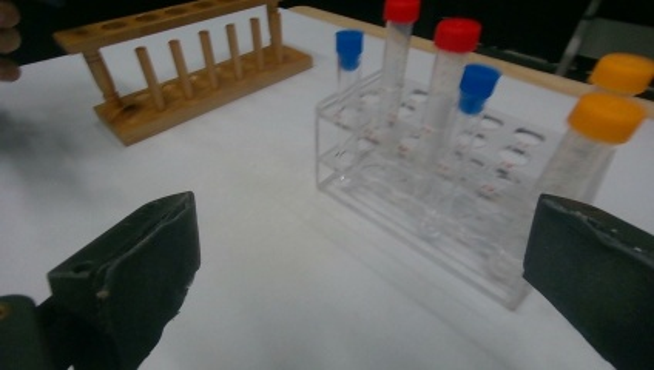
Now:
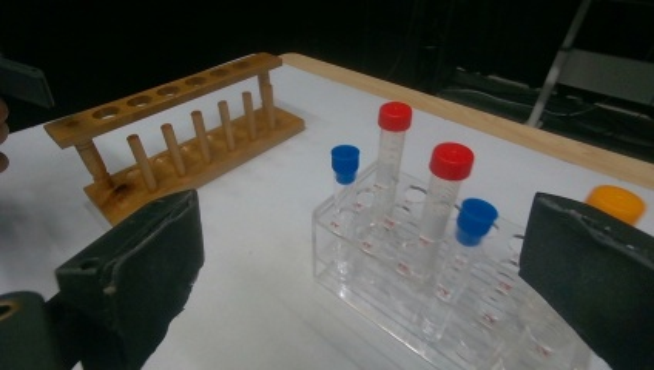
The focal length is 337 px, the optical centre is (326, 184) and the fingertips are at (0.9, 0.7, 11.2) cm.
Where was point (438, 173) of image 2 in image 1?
[443, 45]
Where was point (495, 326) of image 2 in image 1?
[497, 195]
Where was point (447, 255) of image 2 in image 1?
[450, 139]
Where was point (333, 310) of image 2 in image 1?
[335, 214]
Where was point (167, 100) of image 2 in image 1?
[174, 19]
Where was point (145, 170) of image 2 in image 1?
[155, 91]
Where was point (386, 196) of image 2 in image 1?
[391, 98]
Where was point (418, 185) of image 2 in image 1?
[422, 89]
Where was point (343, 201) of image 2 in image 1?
[347, 99]
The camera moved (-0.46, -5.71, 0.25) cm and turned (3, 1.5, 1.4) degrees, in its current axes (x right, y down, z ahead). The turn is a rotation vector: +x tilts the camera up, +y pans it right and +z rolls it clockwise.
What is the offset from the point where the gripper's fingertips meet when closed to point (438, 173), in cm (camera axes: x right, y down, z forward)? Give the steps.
In image 1: (443, 45)
Lens distortion: small
Corrected for the turn = (443, 45) rotated by (-3, -1.5, -1.4) degrees = (428, 64)
Shift in y = 64 - 173 = -109 px
Pixels from centre = 64 - 184 = -120 px
Depth = (focal length * move down - pixels from centre * move ahead) / shift = (337 * (-5.71) - (-120) * 0.25) / (-109) = (-1924.27 - (-30)) / (-109) = -1894.27 / (-109) = 17.4 cm
Right of the camera = (x - centre x) * depth / focal length = (438 - 326) * 17.4 / 337 = 5.8 cm
Down from the camera = (y - centre y) * depth / focal length = (173 - 184) * 17.4 / 337 = -0.6 cm
Offset = (right, down, depth) - fingertips = (5.8, -0.6, 17.4) - (0.9, 0.7, 11.2) = (4.9, -1.3, 6.2) cm
If I closed now, would that point be between the fingertips? no
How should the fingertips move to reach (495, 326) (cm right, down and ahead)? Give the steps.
In image 1: (497, 195)
Lens distortion: small
Corrected for the turn = (497, 195) rotated by (-3, -1.5, -1.4) degrees = (487, 208)
Shift in y = 208 - 326 = -118 px
Pixels from centre = 208 - 184 = 24 px
Depth = (focal length * move down - pixels from centre * move ahead) / shift = (337 * (-5.71) - 24 * 0.25) / (-118) = (-1924.27 - 6) / (-118) = -1930.27 / (-118) = 16.4 cm
Right of the camera = (x - centre x) * depth / focal length = (495 - 326) * 16.4 / 337 = 8.2 cm
Down from the camera = (y - centre y) * depth / focal length = (326 - 184) * 16.4 / 337 = 6.9 cm
Offset = (right, down, depth) - fingertips = (8.2, 6.9, 16.4) - (0.9, 0.7, 11.2) = (7.3, 6.2, 5.2) cm
If I closed now, would that point be between the fingertips? no
